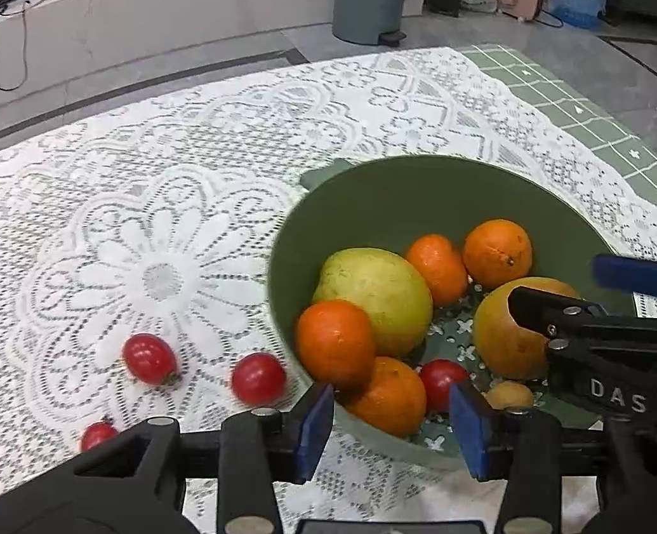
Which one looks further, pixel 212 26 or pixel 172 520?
pixel 212 26

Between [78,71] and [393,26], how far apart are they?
112.5 cm

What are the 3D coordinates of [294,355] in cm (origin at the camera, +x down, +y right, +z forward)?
(3.9, -1.5, 20.5)

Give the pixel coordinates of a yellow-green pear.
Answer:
(372, 299)

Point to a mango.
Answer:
(515, 328)

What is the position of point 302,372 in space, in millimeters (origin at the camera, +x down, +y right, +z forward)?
(43, -11, 192)

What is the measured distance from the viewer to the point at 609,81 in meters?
1.549

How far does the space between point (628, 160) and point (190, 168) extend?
46.7 centimetres

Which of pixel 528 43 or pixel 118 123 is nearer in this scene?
pixel 118 123

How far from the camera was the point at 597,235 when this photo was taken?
0.252 meters

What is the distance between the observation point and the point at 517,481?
0.069 m

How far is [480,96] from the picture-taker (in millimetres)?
517

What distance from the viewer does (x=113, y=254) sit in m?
0.342

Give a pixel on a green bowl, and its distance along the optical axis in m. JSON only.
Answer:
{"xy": [388, 191], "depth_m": 0.295}

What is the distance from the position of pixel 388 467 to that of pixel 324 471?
36 millimetres

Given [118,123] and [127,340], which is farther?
[118,123]

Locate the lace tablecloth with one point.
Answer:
[147, 235]

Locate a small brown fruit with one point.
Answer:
[509, 396]

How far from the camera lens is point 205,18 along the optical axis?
1.466 meters

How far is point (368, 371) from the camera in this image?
0.743 ft

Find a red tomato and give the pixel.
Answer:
(442, 382)

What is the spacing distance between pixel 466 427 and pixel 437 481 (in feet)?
0.485

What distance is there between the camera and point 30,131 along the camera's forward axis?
3.979 ft
